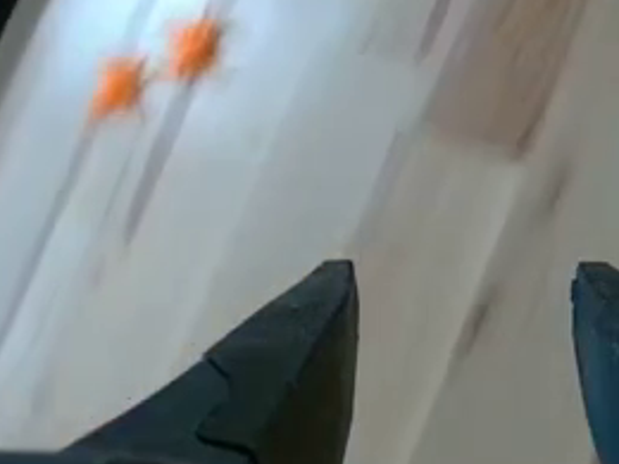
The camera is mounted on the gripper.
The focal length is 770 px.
Between the spot at x=284, y=419 and the spot at x=420, y=117, the one closer to the camera is the spot at x=284, y=419.
Out of the spot at x=29, y=72 and the spot at x=355, y=20, the one further from the camera is the spot at x=29, y=72.
The camera is separated from the spot at x=563, y=391 by 18.6 cm.
Judging by eye, the spot at x=277, y=265 is 24.6 cm from the camera.
